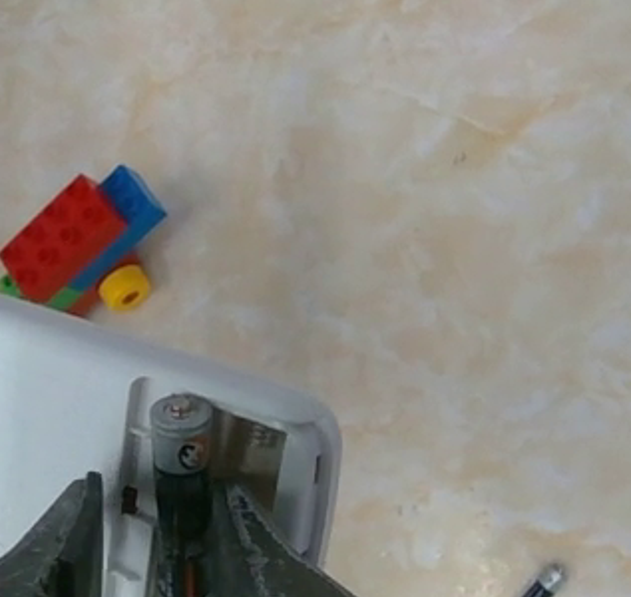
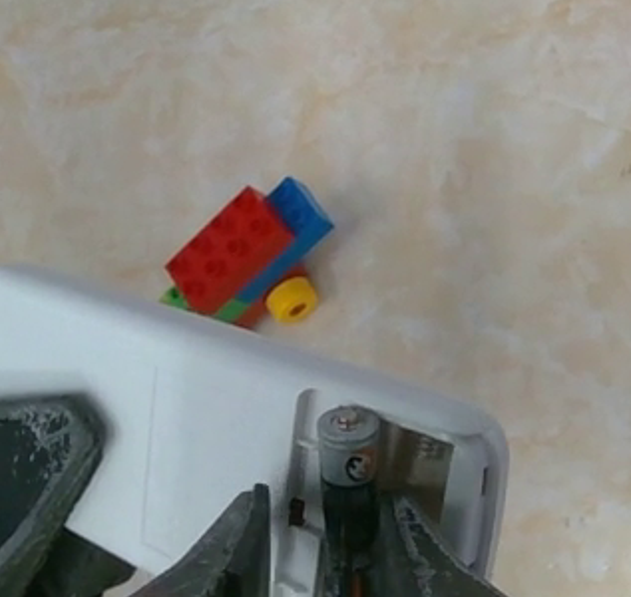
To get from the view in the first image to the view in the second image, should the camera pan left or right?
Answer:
left
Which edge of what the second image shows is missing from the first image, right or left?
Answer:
left
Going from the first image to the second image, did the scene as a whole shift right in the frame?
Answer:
yes
